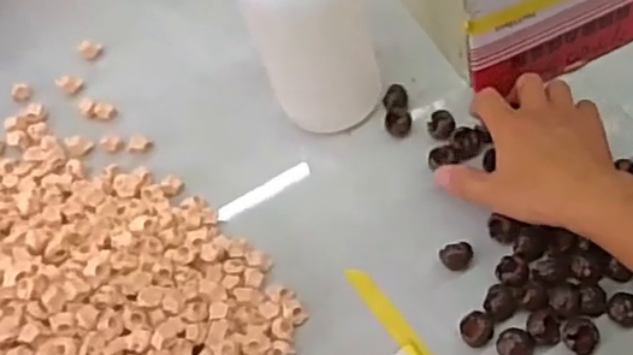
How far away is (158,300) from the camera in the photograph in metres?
0.580

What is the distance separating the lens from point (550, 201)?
1.648ft

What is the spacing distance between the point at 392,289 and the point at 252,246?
4.73 inches

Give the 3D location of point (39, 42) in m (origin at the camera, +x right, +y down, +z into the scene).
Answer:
(-0.274, -0.137, 0.805)

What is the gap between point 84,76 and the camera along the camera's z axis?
0.761 m

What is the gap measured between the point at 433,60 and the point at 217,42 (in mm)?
219

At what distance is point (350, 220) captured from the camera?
0.616m

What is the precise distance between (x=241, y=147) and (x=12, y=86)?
0.799ft

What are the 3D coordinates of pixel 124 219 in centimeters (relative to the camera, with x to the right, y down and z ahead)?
(-15.0, 3.4, 63.4)

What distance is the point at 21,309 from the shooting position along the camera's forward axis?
1.883 feet

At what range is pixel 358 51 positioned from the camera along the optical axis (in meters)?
0.616

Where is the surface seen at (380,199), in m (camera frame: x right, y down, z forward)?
(0.056, 0.018, 0.620)

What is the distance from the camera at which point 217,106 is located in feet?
2.353

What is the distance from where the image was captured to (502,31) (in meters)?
0.586

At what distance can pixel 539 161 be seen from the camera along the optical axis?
1.685 feet

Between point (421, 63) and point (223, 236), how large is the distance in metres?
0.247
